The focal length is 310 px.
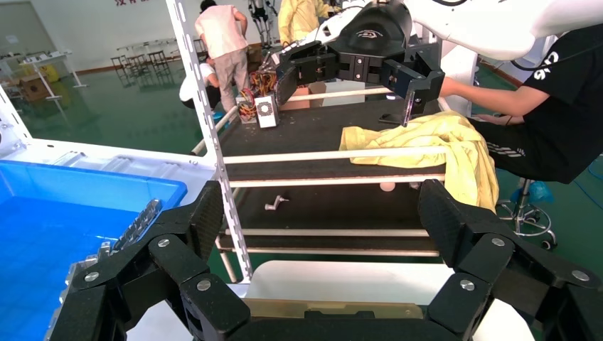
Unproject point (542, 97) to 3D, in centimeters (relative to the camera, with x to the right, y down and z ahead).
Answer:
(81.3, -26.0, 103.8)

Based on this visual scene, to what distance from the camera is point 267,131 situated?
5.131 ft

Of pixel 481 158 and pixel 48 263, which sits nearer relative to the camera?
pixel 48 263

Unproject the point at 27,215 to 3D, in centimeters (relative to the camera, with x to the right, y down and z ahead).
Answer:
(-47.9, 7.2, 53.4)

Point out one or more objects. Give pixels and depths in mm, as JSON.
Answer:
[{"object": "yellow cloth", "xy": [434, 142], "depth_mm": 1044}]

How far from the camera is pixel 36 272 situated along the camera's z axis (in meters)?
0.430

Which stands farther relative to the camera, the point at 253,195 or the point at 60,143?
the point at 253,195

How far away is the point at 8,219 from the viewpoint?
526mm

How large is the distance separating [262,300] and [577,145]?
117.9 cm

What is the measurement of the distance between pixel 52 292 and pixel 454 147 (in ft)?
3.442

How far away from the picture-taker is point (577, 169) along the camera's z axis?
1.128 meters

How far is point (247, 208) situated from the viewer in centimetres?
156.2

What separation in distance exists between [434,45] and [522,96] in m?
0.755

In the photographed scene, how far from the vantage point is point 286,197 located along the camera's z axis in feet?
5.292

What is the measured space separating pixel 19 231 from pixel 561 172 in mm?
1567

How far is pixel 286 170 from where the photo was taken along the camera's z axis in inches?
47.97

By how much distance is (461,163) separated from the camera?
3.266 feet
